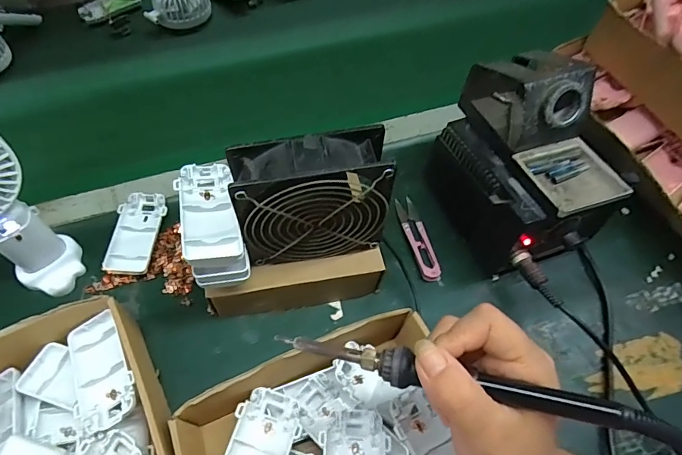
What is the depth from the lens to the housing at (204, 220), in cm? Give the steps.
Edge pixels: (200, 164), (215, 258)
Actual span parallel to the image plane ≈ 7.9 cm
Span in the image = √((215 − 200)² + (258 − 164)²) = 95 px
Focal length ≈ 430 px
Distance from the camera = focal length × actual span / span in the image = 430 × 7.9 / 95 = 35.8 cm
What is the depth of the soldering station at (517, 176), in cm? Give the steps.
Edge pixels: (491, 62), (550, 255)
Actual span parallel to the image plane ≈ 19.4 cm
Span in the image = √((550 − 491)² + (255 − 62)²) = 202 px
Distance from the camera = focal length × actual span / span in the image = 430 × 19.4 / 202 = 41.3 cm
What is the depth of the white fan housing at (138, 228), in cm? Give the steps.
Edge pixels: (147, 193), (124, 274)
Actual span parallel to the image plane ≈ 9.0 cm
Span in the image = √((147 − 124)² + (274 − 193)²) = 84 px
Distance from the camera = focal length × actual span / span in the image = 430 × 9.0 / 84 = 46.1 cm
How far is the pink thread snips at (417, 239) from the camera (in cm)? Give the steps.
Edge pixels: (397, 199), (432, 282)
Actual span parallel to the image plane ≈ 9.6 cm
Span in the image = √((432 − 397)² + (282 − 199)²) = 90 px
Distance from the camera = focal length × actual span / span in the image = 430 × 9.6 / 90 = 45.9 cm
